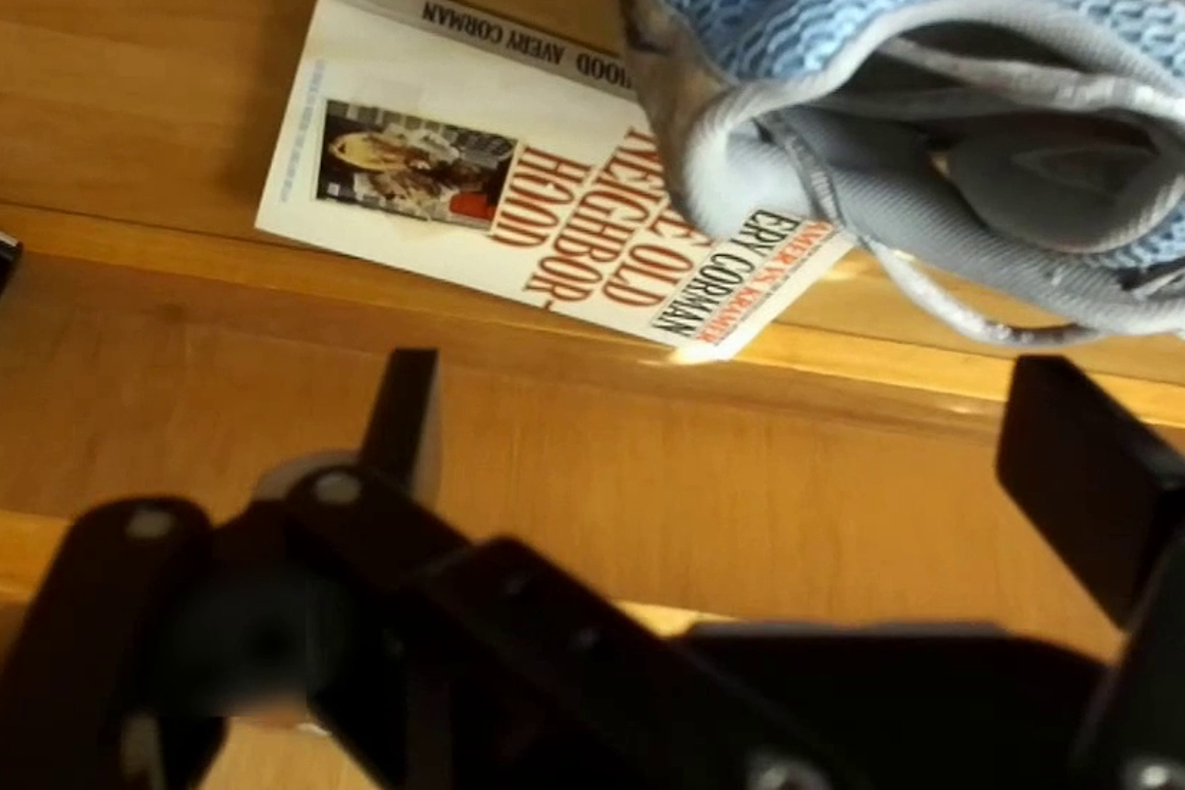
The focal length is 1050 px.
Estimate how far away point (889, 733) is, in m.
0.084
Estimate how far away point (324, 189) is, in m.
0.335
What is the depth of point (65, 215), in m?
0.396
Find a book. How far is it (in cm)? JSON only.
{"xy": [469, 166], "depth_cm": 31.9}
